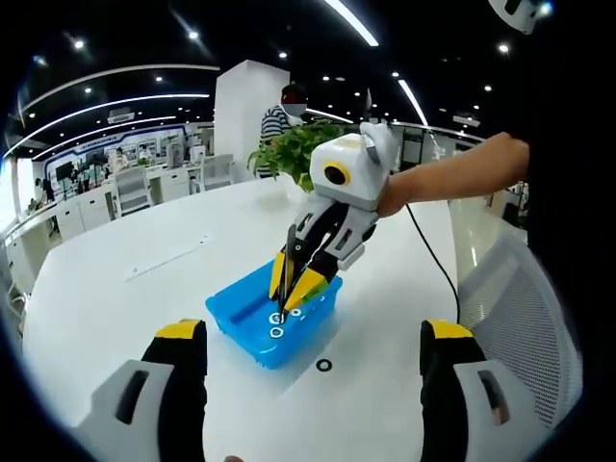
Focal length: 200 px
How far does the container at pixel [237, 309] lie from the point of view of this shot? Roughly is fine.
roughly 28 cm
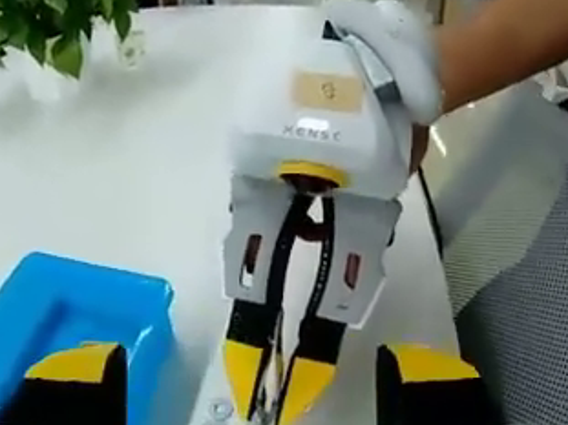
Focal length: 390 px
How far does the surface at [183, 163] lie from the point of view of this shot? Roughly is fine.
roughly 45 cm
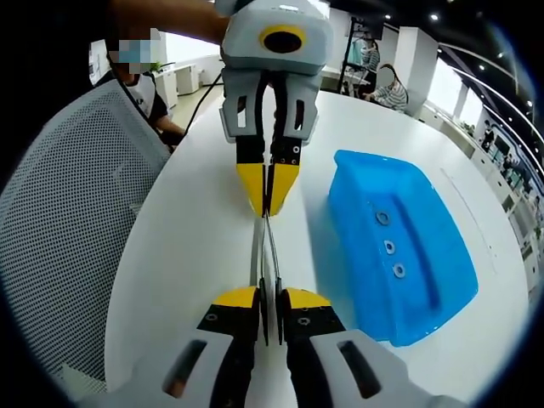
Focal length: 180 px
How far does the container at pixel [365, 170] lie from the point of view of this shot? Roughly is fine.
roughly 17 cm
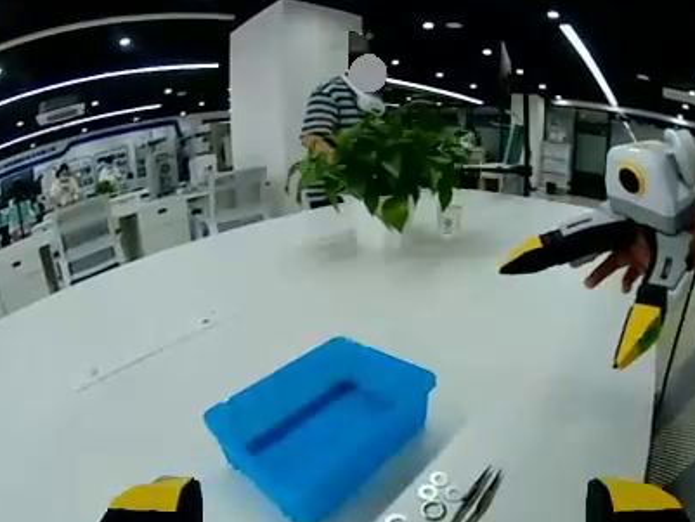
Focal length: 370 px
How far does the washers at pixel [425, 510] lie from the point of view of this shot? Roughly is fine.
roughly 22 cm
